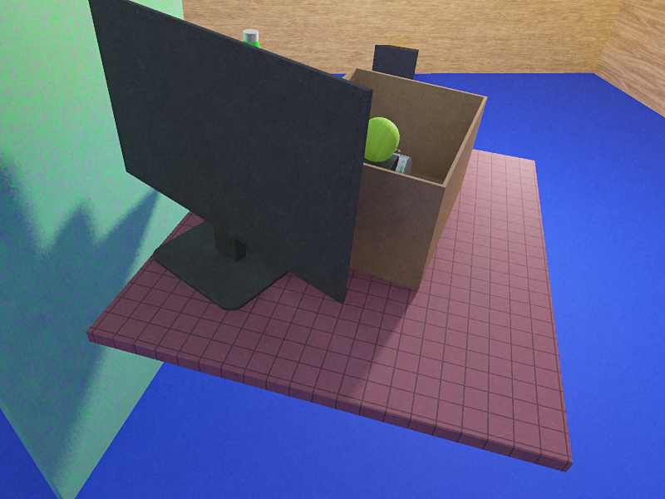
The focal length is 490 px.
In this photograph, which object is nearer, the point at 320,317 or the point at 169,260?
the point at 320,317

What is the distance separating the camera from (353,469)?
56.83 inches

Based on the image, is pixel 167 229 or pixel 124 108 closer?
pixel 124 108

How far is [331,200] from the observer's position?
2.135 ft

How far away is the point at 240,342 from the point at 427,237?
1.135 feet

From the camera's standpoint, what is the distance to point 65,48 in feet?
3.094

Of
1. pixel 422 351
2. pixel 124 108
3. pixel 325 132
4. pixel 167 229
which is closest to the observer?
pixel 325 132

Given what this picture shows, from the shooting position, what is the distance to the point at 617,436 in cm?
159.5

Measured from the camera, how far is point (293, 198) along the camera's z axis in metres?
0.697

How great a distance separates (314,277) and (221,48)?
345mm

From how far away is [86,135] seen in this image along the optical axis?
1053mm

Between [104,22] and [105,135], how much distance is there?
382 millimetres

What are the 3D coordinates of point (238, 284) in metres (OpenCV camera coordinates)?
(-0.164, 0.061, 0.855)

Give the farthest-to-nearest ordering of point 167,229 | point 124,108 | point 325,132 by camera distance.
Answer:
point 167,229 > point 124,108 > point 325,132

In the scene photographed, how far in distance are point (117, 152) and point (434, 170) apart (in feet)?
2.479

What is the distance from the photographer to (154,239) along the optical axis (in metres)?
1.432

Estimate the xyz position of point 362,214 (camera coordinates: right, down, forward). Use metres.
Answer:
(0.052, -0.059, 0.840)

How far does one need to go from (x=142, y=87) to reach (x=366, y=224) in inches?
16.96

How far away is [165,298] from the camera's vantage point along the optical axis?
32.68 inches

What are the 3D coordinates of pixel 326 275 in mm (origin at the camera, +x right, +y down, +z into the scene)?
(-9, 39, 734)

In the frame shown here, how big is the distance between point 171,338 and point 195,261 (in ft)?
0.562

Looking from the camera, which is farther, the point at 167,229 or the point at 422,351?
the point at 167,229

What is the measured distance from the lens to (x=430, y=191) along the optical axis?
0.763m
